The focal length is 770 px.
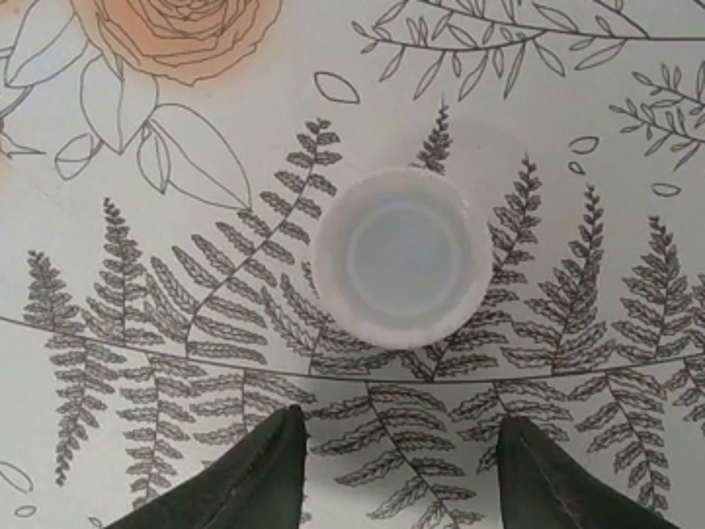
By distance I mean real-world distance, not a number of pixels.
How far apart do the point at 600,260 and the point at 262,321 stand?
66mm

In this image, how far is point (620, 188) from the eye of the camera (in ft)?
0.455

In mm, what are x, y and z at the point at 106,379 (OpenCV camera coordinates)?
(-50, 24, 160)

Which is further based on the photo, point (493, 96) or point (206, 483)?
point (493, 96)

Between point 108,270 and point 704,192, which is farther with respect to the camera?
point 108,270

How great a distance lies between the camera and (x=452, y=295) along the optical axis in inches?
5.70

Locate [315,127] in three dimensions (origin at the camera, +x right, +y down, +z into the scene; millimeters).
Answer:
(-7, -25, 147)

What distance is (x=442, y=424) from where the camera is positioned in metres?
0.149

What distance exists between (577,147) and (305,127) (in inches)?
1.98

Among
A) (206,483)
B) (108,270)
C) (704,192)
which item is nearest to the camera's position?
(206,483)

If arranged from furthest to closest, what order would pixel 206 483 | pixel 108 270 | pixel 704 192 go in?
pixel 108 270 → pixel 704 192 → pixel 206 483

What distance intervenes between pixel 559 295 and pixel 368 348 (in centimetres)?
3.8

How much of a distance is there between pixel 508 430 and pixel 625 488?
0.103ft

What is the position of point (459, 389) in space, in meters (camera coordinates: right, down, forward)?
(0.021, 0.024, 0.148)

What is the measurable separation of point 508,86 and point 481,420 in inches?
2.49

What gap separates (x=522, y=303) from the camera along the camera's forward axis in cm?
14.4

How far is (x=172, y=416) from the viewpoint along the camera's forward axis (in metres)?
0.159

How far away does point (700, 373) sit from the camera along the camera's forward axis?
140 millimetres

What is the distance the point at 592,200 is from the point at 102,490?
0.117m

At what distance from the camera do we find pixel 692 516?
0.143m

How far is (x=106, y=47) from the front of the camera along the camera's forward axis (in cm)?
15.2

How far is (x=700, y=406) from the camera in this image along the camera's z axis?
0.140 m

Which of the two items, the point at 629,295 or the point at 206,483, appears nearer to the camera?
the point at 206,483
